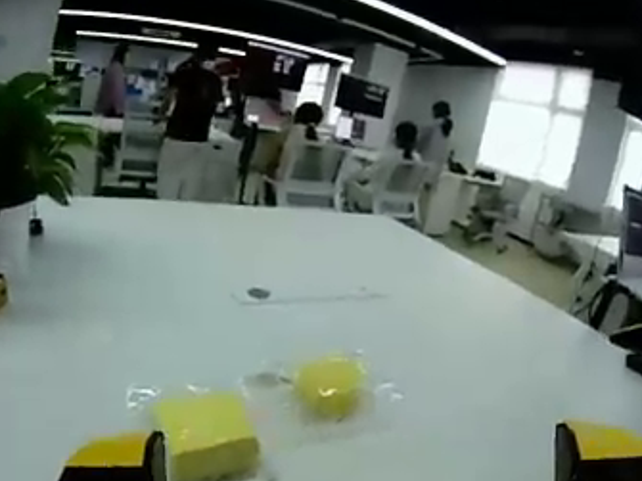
> If I tell a helper to swap the square yellow block at column 209, row 435 with the rounder yellow block at column 328, row 384, in which direction would they carry the rounder yellow block at column 328, row 384 across the image, left or right?
Left
> If the square yellow block at column 209, row 435 rolls and bumps the rounder yellow block at column 328, row 384, does the rounder yellow block at column 328, row 384 get pushed right or left as the camera sees it?
Right
